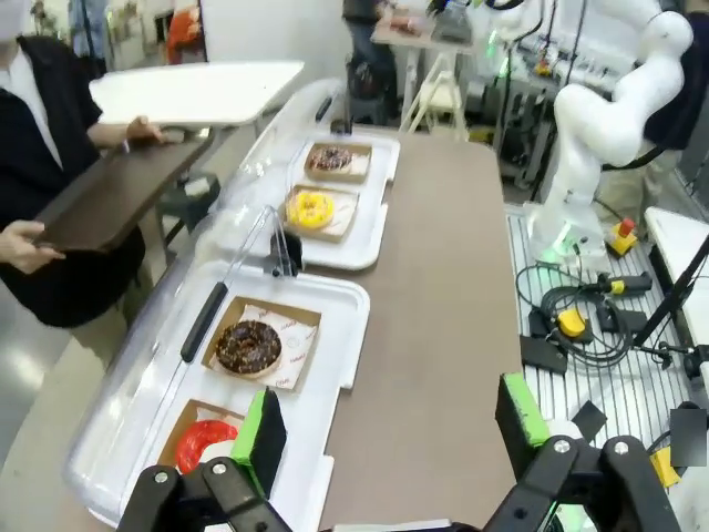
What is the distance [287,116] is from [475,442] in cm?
63.8

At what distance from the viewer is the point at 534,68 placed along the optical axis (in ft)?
6.607

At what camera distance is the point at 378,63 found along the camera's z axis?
2.324 metres

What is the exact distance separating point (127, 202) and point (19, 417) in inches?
61.56

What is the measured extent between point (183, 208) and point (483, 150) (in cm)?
124.3

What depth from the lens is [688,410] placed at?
0.587 metres

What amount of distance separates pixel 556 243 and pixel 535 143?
163.3 cm

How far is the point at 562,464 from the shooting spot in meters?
0.086

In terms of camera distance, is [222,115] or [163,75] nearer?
[222,115]

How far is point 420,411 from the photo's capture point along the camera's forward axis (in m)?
0.517

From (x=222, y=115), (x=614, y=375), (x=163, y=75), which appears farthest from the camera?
(x=163, y=75)

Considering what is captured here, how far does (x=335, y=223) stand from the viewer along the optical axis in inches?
29.72

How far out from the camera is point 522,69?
77.59 inches

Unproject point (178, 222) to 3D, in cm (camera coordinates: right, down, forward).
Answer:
(-84.4, -23.9, 180.7)

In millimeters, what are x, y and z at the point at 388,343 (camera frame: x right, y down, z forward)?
(52, 106, 592)

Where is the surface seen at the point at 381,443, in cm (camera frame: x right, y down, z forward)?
(3.6, 22.1, 48.5)

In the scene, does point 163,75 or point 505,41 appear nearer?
point 163,75

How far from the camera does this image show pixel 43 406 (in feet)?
4.299

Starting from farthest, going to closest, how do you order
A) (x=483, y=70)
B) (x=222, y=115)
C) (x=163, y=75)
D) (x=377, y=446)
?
1. (x=483, y=70)
2. (x=163, y=75)
3. (x=222, y=115)
4. (x=377, y=446)

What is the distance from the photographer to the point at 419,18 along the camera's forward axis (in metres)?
2.111

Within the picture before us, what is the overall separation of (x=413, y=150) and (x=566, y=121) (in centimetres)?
39.0

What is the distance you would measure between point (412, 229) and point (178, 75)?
1.403m
